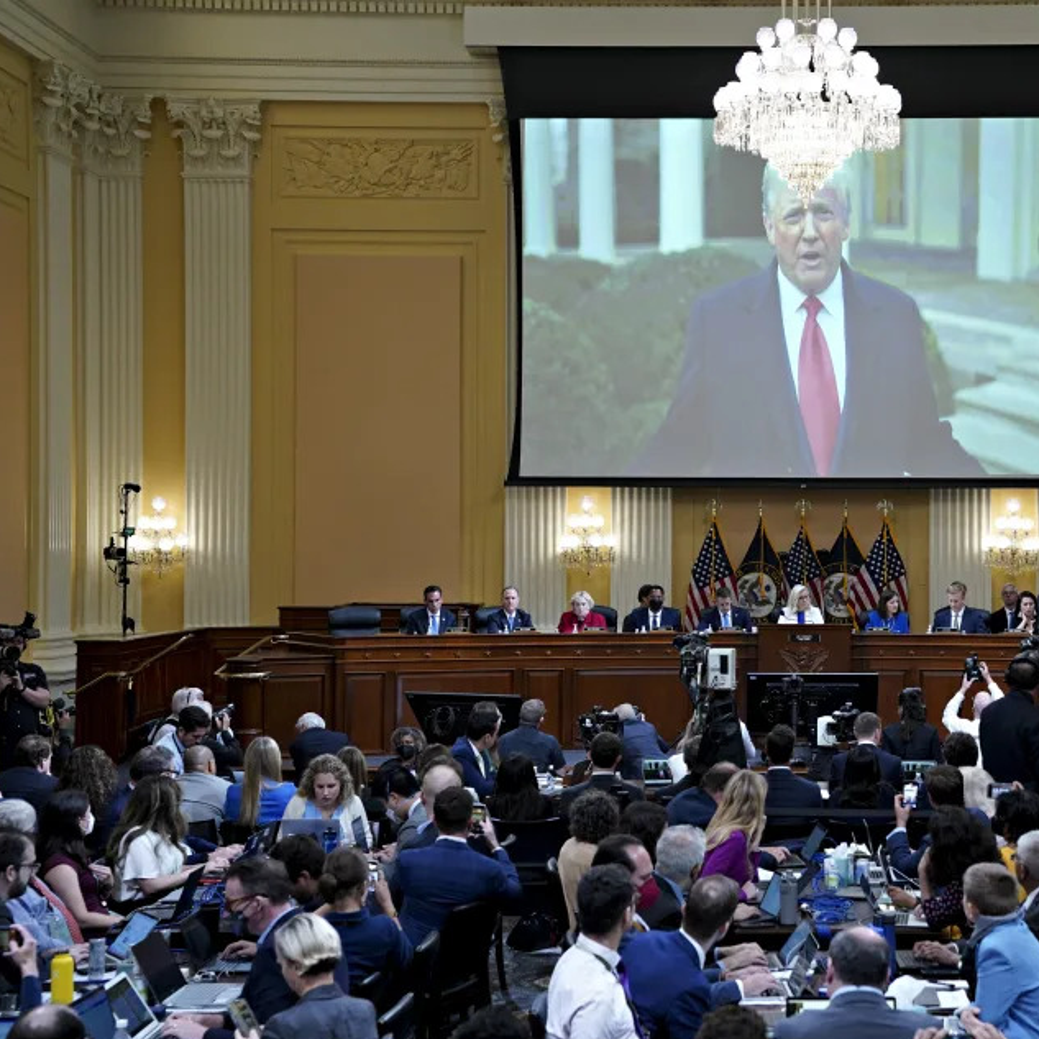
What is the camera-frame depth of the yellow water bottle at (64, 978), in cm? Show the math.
Edge pixels: (62, 952), (62, 1004)
Physical size across the line of sight ≈ 16.5 cm
Apparent size = 1004 − 952 = 52 px
Focal length ≈ 1690 px
Depth = focal length × physical size / apparent size = 1690 × 16.5 / 52 = 536.2 cm
